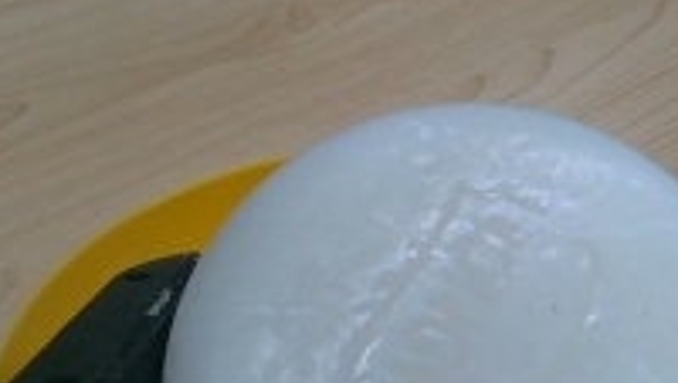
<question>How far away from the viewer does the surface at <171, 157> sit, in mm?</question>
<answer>254 millimeters.</answer>
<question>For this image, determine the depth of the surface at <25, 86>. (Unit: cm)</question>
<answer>26.8 centimeters.</answer>
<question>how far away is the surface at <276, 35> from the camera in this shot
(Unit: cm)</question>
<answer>29.0 centimeters.</answer>
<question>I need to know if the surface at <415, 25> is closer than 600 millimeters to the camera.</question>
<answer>Yes.</answer>
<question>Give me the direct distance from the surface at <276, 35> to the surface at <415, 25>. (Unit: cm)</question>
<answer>5.5 centimeters.</answer>
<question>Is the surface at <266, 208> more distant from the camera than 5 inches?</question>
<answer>No.</answer>
